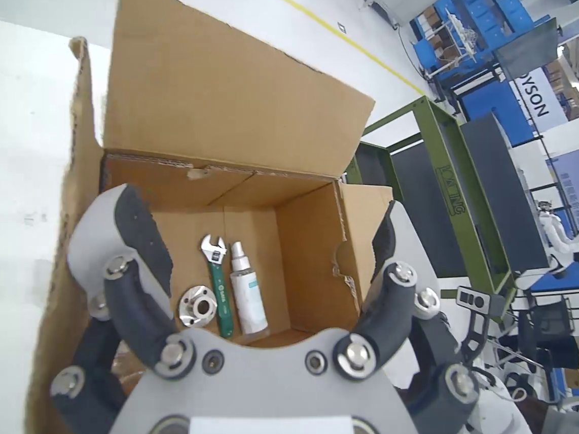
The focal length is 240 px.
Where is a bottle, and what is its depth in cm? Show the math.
Location: (246, 294)
Edge pixels: (234, 242), (256, 333)
Span in pixels = √((256 - 234)² + (333 - 242)²) = 94 px
Real span ≈ 13.3 cm
Depth = focal length · real span / span in pixels = 240 · 13.3 / 94 = 34.0 cm
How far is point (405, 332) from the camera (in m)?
0.067
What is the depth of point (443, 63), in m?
4.211
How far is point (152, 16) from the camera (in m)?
0.169
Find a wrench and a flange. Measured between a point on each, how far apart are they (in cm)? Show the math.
Wrench: at (217, 283), depth ≈ 36.0 cm
Flange: at (195, 308), depth ≈ 32.8 cm
Gap in the image plane ≈ 3.2 cm
Depth gap = 36.0 - 32.8 = 3.2 cm
Distance = √(gap in the image plane² + depth gap²) = √(3.2² + 3.2²) = 4.5 cm
